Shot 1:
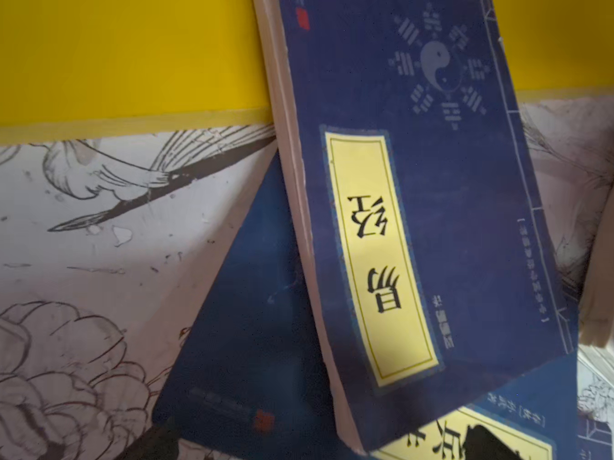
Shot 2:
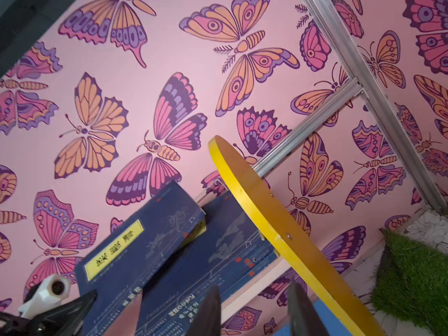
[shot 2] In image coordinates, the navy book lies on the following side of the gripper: left.
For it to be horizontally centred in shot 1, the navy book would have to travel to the left.
